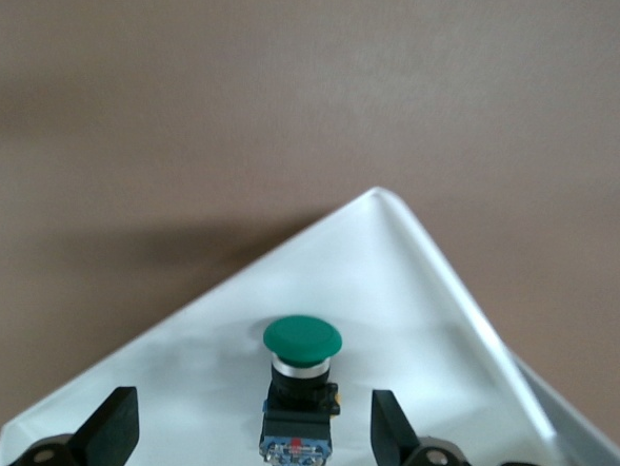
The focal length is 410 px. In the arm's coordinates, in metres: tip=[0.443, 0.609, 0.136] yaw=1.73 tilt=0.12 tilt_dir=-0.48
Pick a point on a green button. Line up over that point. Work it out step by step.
Green button: pixel (301, 391)
Where the gripper would land: (270, 350)
Error right in the picture: about 0.016 m
Error up in the picture: about -0.023 m
Picture right, in the arm's axes = (cos(yaw), sin(yaw)) = (cos(1.73), sin(1.73)) = (-0.159, 0.987)
Picture up, in the arm's axes = (-sin(yaw), cos(yaw)) = (-0.987, -0.159)
Move = error right * picture right + error up * picture up = 0.016 * (-0.159, 0.987) + (-0.023) * (-0.987, -0.159) = (0.020, 0.019) m
New position = tip + move = (0.443, 0.609) + (0.020, 0.019) = (0.463, 0.628) m
Distance to move = sqrt(0.020^2 + 0.019^2) = 0.028 m
Lined up before the move (within 0.02 m)? 0.028 >= 0.02, so no
